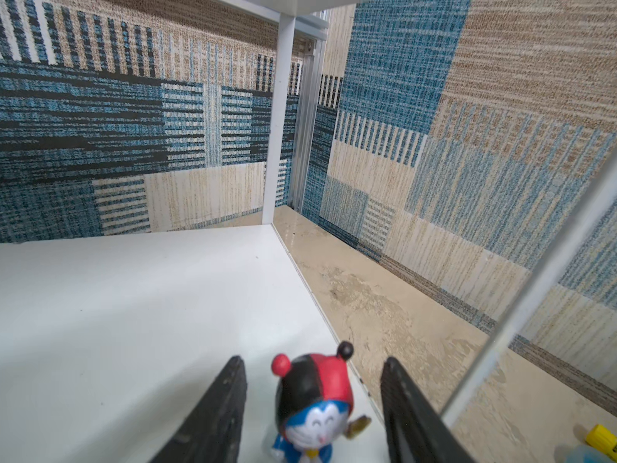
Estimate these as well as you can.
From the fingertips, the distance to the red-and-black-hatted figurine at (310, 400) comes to 0.012 m.
